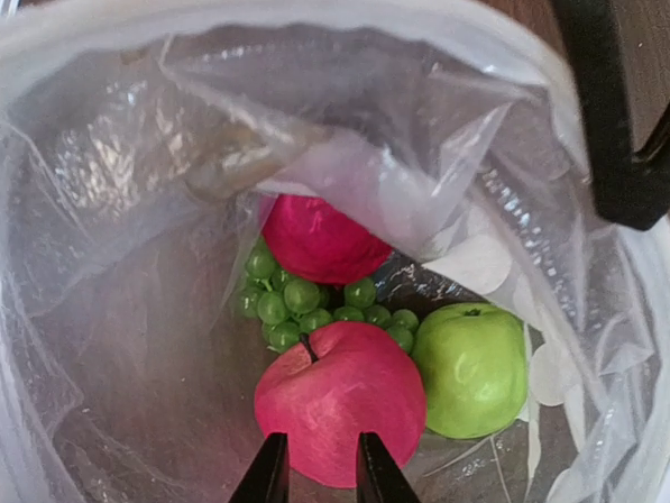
Input: To nest the red apple @ x=317, y=243 onto the green apple @ x=469, y=349, which horizontal direction must the red apple @ x=317, y=243 move as the camera sees it: left or right?
Output: right
Input: Suppose the image is mirrored across its vertical midline. Is the green apple @ x=469, y=349 then left or right of centre?
Output: left
